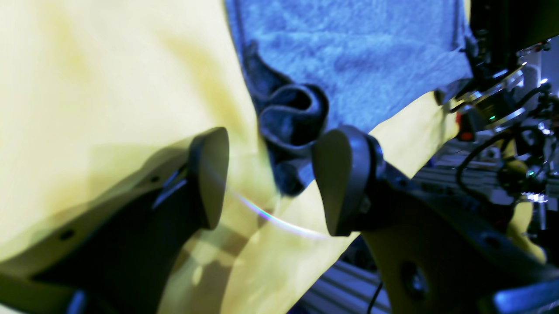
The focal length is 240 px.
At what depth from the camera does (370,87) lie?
22.1cm

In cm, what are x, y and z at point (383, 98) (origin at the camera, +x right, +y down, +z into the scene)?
(10.0, -6.1, 23.9)

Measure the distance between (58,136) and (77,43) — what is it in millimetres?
30

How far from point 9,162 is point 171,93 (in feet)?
0.176

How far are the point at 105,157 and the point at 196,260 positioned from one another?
0.213 feet

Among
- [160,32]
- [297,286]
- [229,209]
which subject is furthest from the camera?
[297,286]

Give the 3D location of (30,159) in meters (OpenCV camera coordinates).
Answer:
(-0.076, 0.000, 0.070)

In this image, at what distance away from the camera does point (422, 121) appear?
34.8 centimetres

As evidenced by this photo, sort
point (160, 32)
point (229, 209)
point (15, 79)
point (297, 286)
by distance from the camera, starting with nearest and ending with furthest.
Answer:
point (15, 79) < point (160, 32) < point (229, 209) < point (297, 286)

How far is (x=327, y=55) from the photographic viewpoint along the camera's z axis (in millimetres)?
153

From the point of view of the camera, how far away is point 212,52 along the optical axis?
108 mm

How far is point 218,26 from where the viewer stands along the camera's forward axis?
0.351 feet

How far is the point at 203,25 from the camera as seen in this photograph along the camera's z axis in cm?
10.2

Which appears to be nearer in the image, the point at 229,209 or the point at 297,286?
the point at 229,209

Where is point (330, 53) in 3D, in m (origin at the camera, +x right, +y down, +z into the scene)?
(0.030, -0.069, 0.154)

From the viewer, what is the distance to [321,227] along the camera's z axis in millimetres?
192

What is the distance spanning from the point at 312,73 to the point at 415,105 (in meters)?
0.232

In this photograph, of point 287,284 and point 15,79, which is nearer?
point 15,79

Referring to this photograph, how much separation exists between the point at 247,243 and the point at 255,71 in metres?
0.098

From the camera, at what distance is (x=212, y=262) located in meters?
0.126

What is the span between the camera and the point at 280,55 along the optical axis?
129 mm
